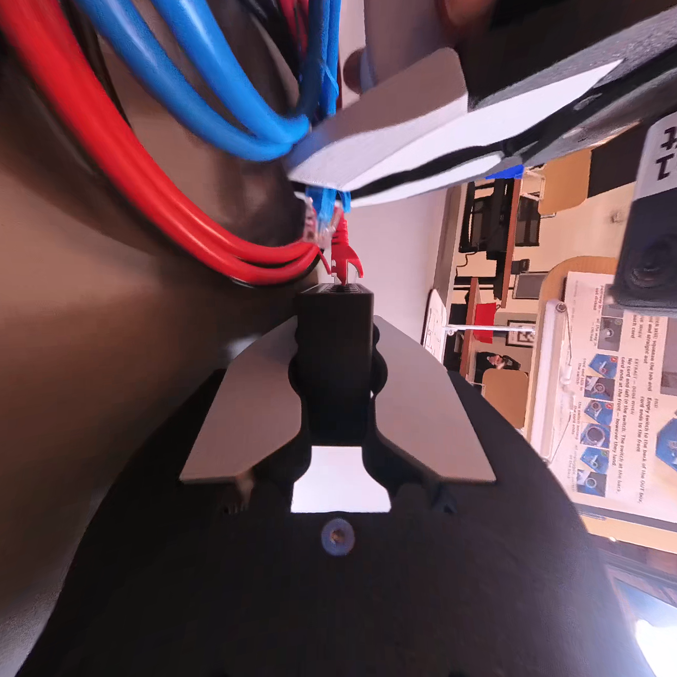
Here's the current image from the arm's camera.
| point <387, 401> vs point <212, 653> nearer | point <212, 653> |
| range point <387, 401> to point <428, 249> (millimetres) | 356 |
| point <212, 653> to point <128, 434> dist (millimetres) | 68 |
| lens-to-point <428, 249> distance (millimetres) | 390 |
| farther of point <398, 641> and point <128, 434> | point <128, 434> |
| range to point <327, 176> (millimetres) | 93 |
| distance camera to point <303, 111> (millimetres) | 87 |
